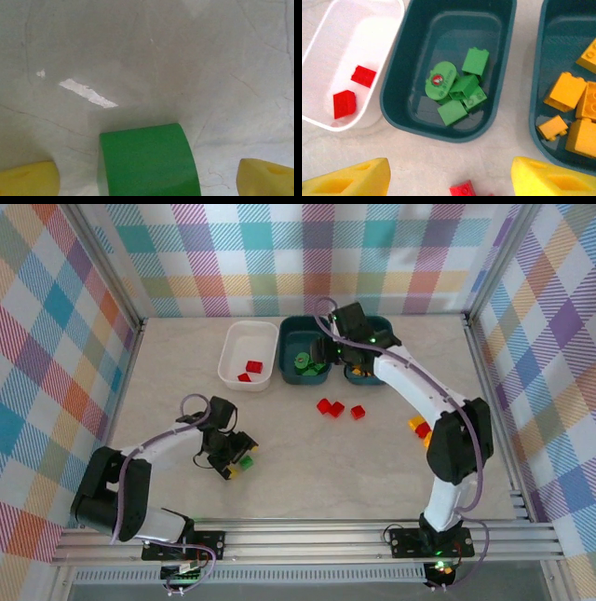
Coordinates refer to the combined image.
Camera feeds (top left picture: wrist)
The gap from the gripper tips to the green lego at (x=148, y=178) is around 0.012 metres.
